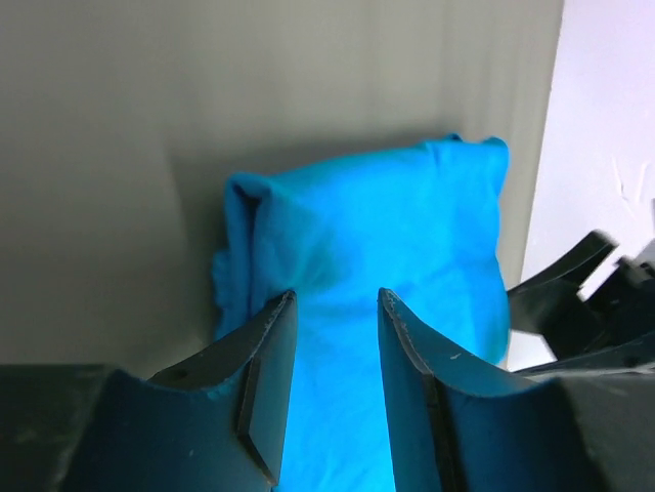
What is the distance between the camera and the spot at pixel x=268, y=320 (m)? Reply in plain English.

Along the camera's viewing axis, the spot at pixel x=268, y=320 is 0.108 m out.

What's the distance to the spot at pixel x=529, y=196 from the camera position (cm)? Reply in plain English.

In camera coordinates, the spot at pixel x=529, y=196 has a depth of 57.8 cm.

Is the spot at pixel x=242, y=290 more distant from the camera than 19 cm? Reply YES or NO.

NO.

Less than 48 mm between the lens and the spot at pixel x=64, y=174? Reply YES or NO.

NO.

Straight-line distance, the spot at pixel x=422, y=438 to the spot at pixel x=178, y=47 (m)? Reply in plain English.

Straight-line distance, the spot at pixel x=422, y=438 to the spot at pixel x=178, y=47: 0.108 m.

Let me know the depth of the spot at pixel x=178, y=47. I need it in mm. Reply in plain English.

Relative to the camera, the spot at pixel x=178, y=47 sits at a depth of 105 mm.

